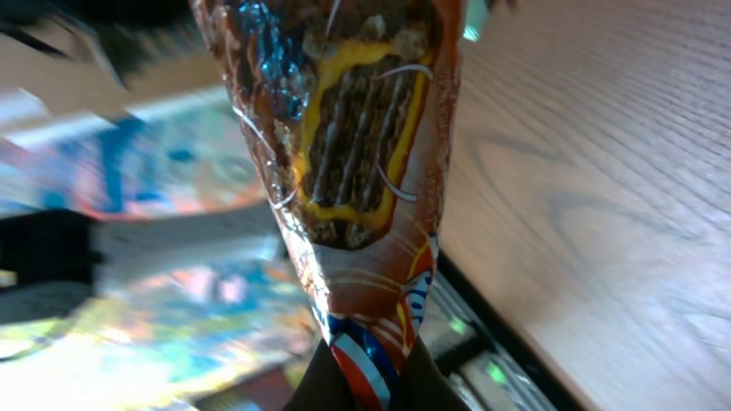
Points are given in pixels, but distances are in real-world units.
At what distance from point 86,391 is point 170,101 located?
1206 millimetres

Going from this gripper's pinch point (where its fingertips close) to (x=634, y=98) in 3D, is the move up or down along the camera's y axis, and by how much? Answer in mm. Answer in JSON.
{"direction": "up", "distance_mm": 93}

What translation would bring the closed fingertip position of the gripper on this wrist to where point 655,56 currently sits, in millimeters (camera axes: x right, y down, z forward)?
(151, -111, 94)

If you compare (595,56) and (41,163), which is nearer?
(595,56)

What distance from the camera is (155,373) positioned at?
1.506 m

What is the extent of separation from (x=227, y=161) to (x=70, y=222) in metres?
0.714

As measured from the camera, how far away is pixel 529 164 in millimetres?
287

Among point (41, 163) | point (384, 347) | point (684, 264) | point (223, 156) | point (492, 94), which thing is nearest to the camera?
point (384, 347)

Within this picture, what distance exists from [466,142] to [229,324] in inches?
59.01

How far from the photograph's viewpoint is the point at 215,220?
0.448 m

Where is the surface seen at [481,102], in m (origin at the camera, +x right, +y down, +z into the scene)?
(0.100, -0.085, 0.310)

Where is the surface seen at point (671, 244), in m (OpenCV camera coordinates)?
(0.179, 0.024, 0.212)

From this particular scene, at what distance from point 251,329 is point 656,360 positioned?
5.365ft

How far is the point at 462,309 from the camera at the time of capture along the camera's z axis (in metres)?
0.425

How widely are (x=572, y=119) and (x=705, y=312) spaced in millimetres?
134

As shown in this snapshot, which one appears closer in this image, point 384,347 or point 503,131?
point 384,347

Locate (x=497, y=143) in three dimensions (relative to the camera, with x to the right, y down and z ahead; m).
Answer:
(0.113, -0.051, 0.310)

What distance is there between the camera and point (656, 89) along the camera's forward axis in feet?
0.633

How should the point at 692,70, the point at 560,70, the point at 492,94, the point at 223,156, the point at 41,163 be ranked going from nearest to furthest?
the point at 692,70
the point at 560,70
the point at 492,94
the point at 41,163
the point at 223,156

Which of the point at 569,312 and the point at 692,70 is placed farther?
the point at 569,312

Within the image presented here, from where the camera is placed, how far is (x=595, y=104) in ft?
0.736

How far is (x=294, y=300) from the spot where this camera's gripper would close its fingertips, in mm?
1678

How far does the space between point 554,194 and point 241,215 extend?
354 millimetres

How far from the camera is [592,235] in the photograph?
0.258 metres

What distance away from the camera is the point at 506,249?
0.344m

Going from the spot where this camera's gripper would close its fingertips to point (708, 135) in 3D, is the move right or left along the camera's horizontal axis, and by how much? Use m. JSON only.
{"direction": "right", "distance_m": 0.170}

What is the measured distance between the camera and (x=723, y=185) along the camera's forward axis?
18.2 centimetres
